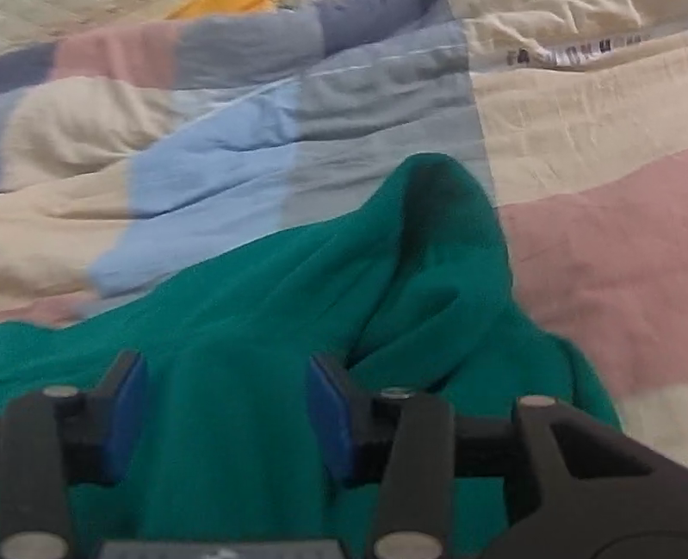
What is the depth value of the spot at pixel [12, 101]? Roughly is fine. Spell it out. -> Seventy centimetres
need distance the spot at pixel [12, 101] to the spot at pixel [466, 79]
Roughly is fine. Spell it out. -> Fifty-five centimetres
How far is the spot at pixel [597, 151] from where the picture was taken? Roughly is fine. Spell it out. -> Forty-three centimetres
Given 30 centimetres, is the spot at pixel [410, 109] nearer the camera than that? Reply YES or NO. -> NO
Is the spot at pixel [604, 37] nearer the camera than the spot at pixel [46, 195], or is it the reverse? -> The spot at pixel [604, 37]
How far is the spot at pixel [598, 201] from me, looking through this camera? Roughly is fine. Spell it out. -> Thirty-nine centimetres
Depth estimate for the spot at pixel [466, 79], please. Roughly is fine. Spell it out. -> Fifty-four centimetres
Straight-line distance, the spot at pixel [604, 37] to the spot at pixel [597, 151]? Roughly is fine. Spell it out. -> Fifteen centimetres
